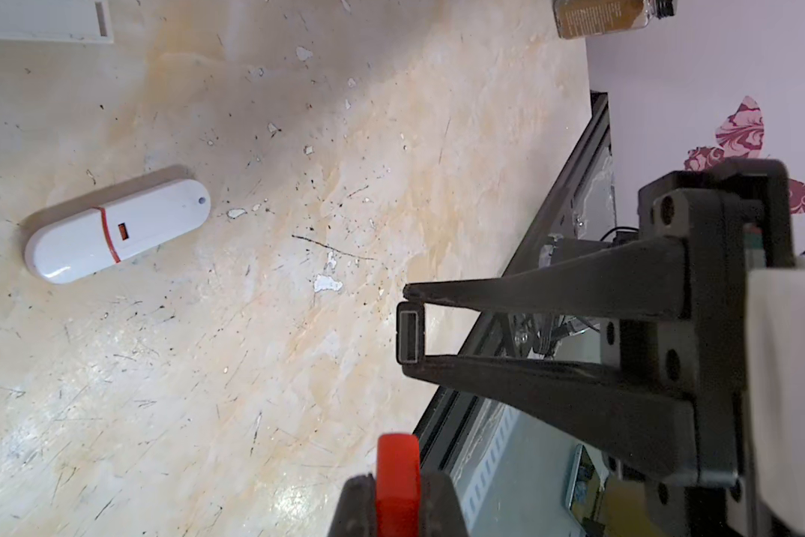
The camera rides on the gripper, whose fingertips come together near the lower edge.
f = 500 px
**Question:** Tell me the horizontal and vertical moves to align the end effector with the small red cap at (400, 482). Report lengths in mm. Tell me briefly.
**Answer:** 2 millimeters right and 8 millimeters up should do it.

